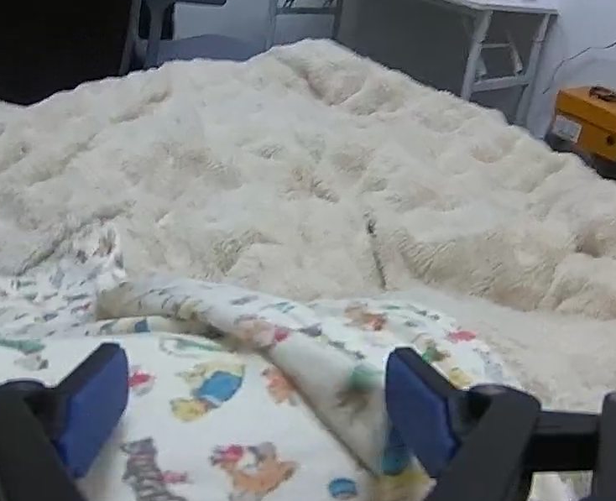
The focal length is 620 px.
What's the depth of the spot at pixel <440, 13> in this frame? Use mm. Just the number.
1867
Guess how far the spot at pixel <78, 246> is from the lens. Use mm. Just the number.
622
I'd like the distance from the camera to the spot at pixel <334, 200>. Use mm. Just the number.
803
For this image, determine the depth of the spot at pixel <357, 36>. Use mm. Just the number.
2278
For this image, determine the depth of the spot at pixel <110, 52>. Use mm. Just the number.
2088
Range to the spot at pixel <440, 269>? Use mm. Just the number.
661
The spot at pixel <28, 220>: more than 2000 mm from the lens or not?
no
